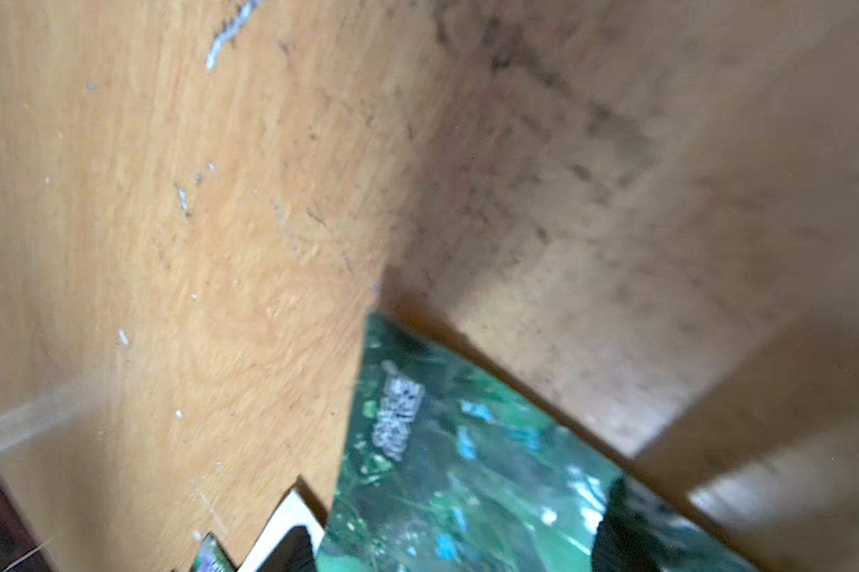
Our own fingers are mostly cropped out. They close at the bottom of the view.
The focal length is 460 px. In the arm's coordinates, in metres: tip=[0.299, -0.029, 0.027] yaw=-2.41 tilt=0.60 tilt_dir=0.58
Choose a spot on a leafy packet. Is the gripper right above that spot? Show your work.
Leafy packet: pixel (418, 434)
Where the gripper would land: (485, 493)
Offset right in the picture ≈ -0.019 m
Offset up in the picture ≈ 0.007 m
Picture right, in the arm's axes = (cos(yaw), sin(yaw)) = (cos(-2.41), sin(-2.41)) = (-0.744, -0.668)
Picture up, in the arm's axes = (-sin(yaw), cos(yaw)) = (0.668, -0.744)
Move = offset right · picture right + offset up · picture up = -0.019 · (-0.744, -0.668) + 0.007 · (0.668, -0.744) = (0.019, 0.007) m
Goal = tip + move = (0.299, -0.029) + (0.019, 0.007) = (0.318, -0.022) m
Distance to move = √(0.019² + 0.007²) = 0.02025 m
Lined up (within 0.02 m)? 0.02025 ≥ 0.02, so no
